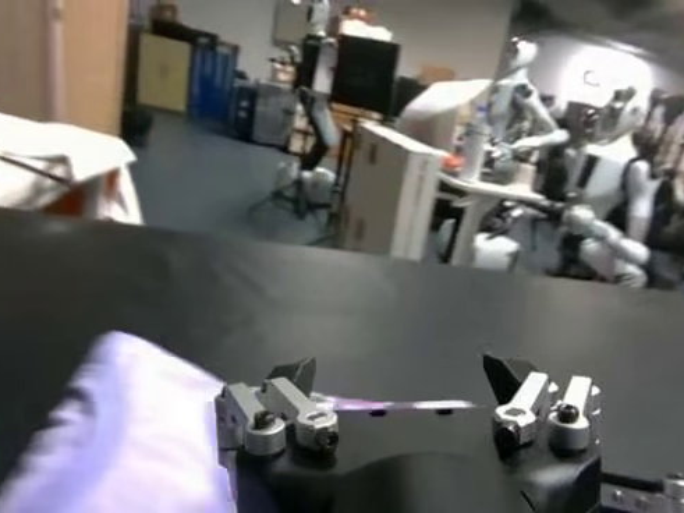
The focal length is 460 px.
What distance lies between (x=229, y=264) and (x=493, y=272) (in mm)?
406

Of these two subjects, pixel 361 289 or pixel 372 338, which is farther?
pixel 361 289

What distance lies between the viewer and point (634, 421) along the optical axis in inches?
15.88

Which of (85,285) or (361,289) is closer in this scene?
(85,285)

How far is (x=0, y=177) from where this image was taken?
2.340 ft

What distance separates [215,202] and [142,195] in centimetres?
47.9

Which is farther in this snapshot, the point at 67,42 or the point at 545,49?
the point at 545,49

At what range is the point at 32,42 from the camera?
70.94 inches

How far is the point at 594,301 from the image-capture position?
26.73 inches

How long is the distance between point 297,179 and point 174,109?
465.6 centimetres

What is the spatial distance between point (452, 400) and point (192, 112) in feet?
24.857

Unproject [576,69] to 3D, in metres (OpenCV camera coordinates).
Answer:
(3.201, -2.559, 5.950)

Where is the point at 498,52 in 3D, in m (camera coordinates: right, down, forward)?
(2.273, -2.962, 6.441)

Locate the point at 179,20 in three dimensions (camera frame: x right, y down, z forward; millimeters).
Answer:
(-2320, -3387, 6774)

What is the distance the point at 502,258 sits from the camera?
2.997 metres

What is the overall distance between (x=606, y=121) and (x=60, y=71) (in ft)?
7.446

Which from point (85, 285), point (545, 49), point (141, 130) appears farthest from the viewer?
point (545, 49)

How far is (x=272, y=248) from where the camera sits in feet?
2.074

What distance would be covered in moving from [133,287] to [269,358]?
17.2cm

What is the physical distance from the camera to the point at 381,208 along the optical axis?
1.563 meters

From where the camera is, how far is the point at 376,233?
5.235 ft

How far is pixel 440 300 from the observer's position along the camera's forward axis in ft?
1.903

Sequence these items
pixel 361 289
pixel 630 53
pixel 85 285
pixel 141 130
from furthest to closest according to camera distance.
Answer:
pixel 630 53, pixel 141 130, pixel 361 289, pixel 85 285
